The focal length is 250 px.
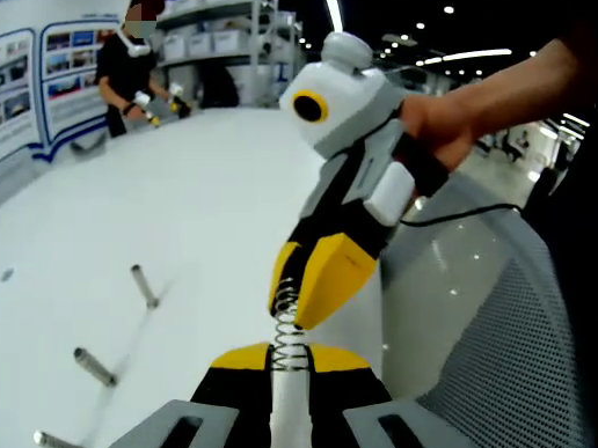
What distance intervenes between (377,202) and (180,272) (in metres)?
0.256

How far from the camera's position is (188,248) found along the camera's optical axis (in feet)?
1.041

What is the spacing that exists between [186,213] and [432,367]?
1.361ft

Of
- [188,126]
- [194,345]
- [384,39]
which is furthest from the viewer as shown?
[384,39]

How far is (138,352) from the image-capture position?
0.588 ft

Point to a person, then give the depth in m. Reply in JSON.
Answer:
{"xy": [135, 67], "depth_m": 0.922}

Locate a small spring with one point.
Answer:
(284,333)

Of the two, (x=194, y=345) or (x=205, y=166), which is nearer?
(x=194, y=345)

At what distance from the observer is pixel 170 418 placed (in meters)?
0.043

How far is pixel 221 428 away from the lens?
4.3 cm

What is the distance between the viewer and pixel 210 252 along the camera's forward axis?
0.314 meters

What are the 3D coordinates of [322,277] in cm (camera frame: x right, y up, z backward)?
(1.1, -2.5, -11.5)

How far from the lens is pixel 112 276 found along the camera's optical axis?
0.831 ft

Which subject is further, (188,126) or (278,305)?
(188,126)

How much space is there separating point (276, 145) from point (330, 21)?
225.29 inches

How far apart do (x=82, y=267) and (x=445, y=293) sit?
47.6cm

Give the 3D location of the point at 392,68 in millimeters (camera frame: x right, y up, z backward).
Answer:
(2393, 3873, -4959)

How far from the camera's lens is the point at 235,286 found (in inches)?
10.64

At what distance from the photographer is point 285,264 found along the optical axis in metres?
0.145
